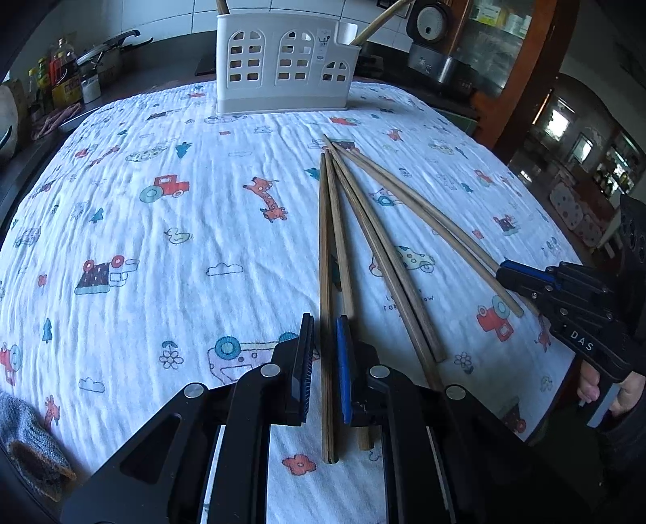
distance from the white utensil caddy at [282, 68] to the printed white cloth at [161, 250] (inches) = 10
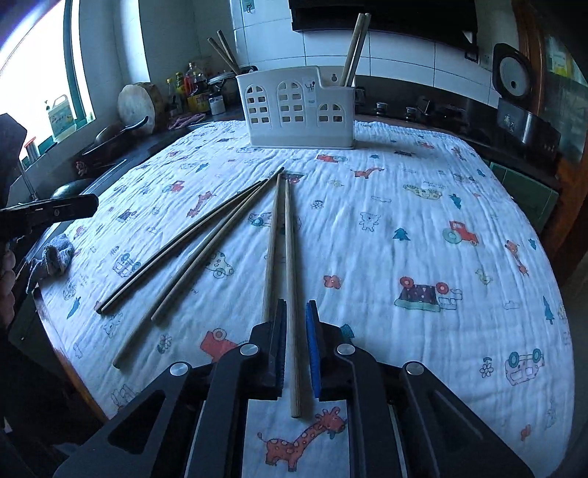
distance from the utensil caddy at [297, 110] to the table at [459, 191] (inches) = 11
